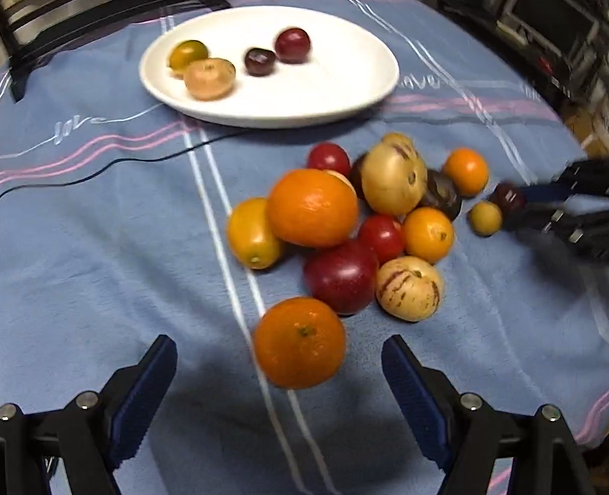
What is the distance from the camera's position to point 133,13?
0.32 metres

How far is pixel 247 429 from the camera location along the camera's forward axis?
13.7 centimetres

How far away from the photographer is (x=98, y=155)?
0.685 feet

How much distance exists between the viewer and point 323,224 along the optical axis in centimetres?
13.7

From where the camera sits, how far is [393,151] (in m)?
0.16

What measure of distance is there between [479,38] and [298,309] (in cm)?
125.6

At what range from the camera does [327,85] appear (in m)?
0.27

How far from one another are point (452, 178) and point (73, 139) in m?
0.33

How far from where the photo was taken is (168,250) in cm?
18.3

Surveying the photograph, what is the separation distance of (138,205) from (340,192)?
0.14 m

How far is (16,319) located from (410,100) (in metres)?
0.40

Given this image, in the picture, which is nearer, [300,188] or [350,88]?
[300,188]

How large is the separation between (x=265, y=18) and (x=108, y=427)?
1.407 ft

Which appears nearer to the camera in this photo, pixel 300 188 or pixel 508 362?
pixel 300 188

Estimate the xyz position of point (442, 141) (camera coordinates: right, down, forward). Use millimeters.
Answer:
(132, -100, 260)

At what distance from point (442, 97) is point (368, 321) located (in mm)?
272

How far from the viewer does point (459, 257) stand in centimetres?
20.4

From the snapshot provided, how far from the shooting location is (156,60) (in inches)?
9.70

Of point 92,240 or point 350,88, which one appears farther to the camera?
point 350,88

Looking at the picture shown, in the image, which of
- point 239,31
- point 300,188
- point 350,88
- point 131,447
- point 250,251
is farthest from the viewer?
point 239,31

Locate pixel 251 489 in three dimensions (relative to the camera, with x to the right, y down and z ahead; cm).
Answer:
(-2.4, 12.4, 12.1)

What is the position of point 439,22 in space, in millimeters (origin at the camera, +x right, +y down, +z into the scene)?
(262, -417, 424)

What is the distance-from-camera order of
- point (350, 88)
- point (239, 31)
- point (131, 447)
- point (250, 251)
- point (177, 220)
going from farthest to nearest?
point (239, 31)
point (350, 88)
point (177, 220)
point (250, 251)
point (131, 447)
